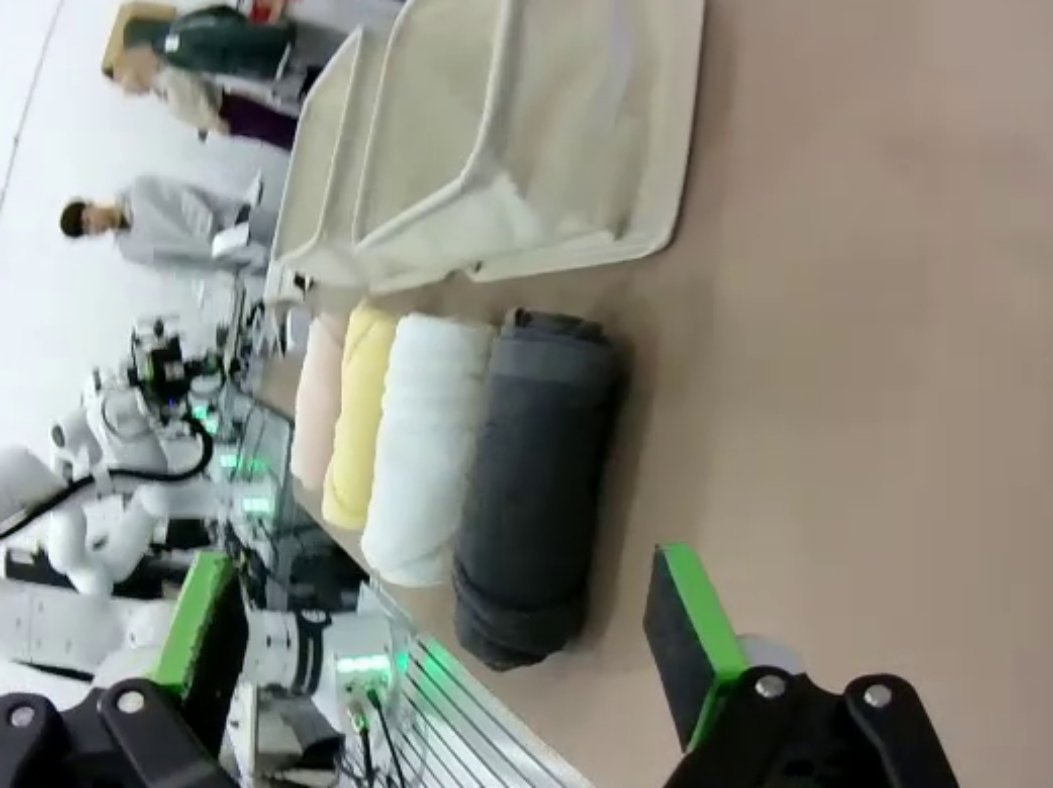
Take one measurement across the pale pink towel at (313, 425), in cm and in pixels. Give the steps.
Real span: about 21.3 cm
Endpoints: (305, 488), (329, 316)
Span in pixels = sqrt((329 - 305)^2 + (488 - 316)^2) = 174 px
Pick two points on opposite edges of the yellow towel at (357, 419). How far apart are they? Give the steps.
Real span: about 21.7 cm
Endpoints: (341, 527), (374, 307)
Span in pixels = sqrt((374 - 341)^2 + (527 - 307)^2) = 222 px
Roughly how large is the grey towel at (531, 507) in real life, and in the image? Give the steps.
Real span: about 20.8 cm
Endpoints: (507, 667), (560, 315)
Span in pixels = sqrt((560 - 507)^2 + (667 - 315)^2) = 356 px
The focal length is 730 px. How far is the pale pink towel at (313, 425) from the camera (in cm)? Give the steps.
Depth = focal length * real span / span in pixels = 730 * 21.3 / 174 = 89.4 cm
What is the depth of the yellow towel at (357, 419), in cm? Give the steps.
Depth = focal length * real span / span in pixels = 730 * 21.7 / 222 = 71.4 cm
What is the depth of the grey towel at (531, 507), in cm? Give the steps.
Depth = focal length * real span / span in pixels = 730 * 20.8 / 356 = 42.7 cm
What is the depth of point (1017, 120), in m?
0.22
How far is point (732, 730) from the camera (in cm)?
9.0
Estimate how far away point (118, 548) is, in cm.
191.1
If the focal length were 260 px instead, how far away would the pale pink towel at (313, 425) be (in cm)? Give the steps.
Depth = focal length * real span / span in pixels = 260 * 21.3 / 174 = 31.8 cm
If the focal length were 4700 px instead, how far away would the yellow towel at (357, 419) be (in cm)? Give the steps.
Depth = focal length * real span / span in pixels = 4700 * 21.7 / 222 = 459.4 cm
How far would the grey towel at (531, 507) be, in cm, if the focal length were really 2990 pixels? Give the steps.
Depth = focal length * real span / span in pixels = 2990 * 20.8 / 356 = 174.7 cm
